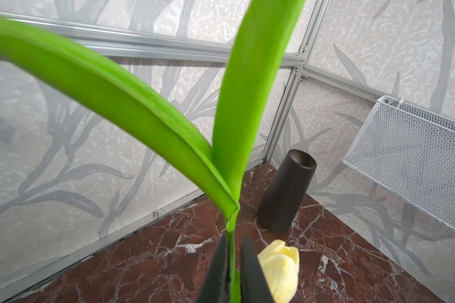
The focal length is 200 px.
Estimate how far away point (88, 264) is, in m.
0.376
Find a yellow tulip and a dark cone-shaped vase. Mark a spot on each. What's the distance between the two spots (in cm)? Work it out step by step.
Yellow tulip: at (278, 257), depth ≈ 12.7 cm
Dark cone-shaped vase: at (280, 205), depth ≈ 49.7 cm
Difference across the image ≈ 12.6 cm
Depth difference = 49.7 - 12.7 = 37.0 cm
Distance = √(difference across the image² + depth difference²) = √(12.6² + 37.0²) = 39.1 cm
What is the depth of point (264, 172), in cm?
74.9
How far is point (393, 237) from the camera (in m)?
0.599
